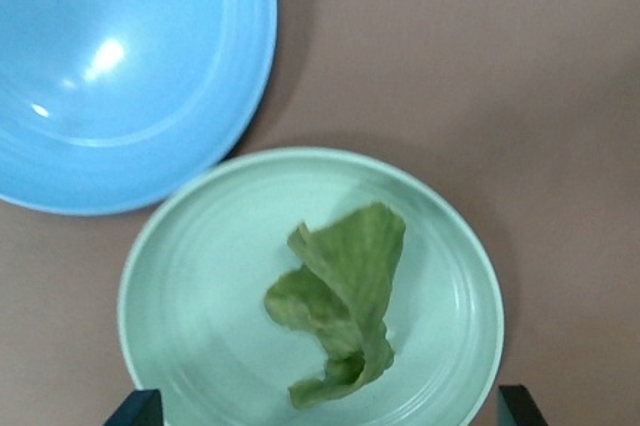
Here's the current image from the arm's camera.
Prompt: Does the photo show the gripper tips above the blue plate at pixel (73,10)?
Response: Nope

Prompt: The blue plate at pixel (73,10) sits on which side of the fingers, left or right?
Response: Left

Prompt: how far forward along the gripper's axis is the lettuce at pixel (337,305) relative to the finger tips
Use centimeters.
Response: 10.0 centimeters

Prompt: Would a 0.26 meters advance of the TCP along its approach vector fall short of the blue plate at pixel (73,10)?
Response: Nope

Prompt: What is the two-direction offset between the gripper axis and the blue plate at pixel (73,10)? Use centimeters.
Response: Left by 12.3 centimeters, then up by 12.9 centimeters

